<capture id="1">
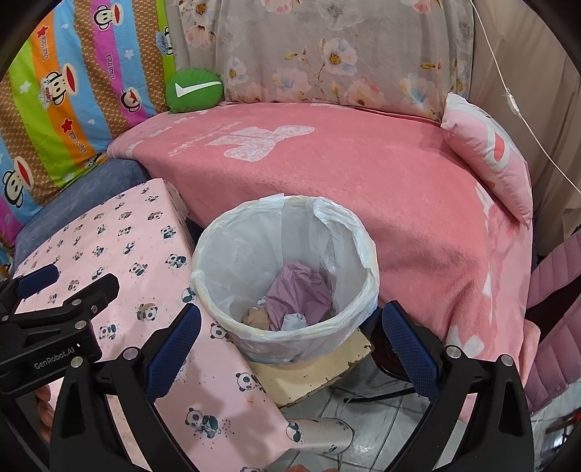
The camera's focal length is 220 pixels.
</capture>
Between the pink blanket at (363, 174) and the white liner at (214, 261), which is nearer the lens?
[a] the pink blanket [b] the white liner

[b] the white liner

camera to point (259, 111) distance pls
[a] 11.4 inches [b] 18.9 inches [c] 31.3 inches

[c] 31.3 inches

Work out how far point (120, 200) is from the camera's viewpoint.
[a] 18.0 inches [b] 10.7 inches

[a] 18.0 inches

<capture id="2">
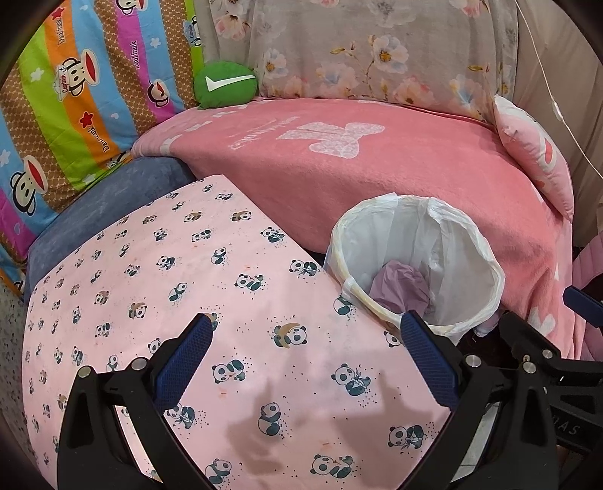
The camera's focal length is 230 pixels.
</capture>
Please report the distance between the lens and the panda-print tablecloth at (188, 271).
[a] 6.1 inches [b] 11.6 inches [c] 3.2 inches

[b] 11.6 inches

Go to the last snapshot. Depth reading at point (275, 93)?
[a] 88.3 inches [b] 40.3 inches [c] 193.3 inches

[b] 40.3 inches

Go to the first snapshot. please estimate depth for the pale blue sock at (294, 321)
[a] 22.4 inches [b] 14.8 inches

[b] 14.8 inches

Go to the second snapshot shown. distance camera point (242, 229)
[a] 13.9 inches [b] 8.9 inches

[a] 13.9 inches

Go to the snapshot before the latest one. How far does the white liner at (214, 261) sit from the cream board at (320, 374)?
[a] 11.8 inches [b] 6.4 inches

[a] 11.8 inches

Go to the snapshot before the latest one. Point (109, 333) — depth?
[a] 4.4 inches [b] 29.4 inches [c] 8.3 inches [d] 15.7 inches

[c] 8.3 inches

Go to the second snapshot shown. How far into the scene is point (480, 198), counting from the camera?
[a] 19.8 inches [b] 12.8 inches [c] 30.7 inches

[b] 12.8 inches

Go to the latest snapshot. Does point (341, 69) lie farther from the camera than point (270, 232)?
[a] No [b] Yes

[b] Yes

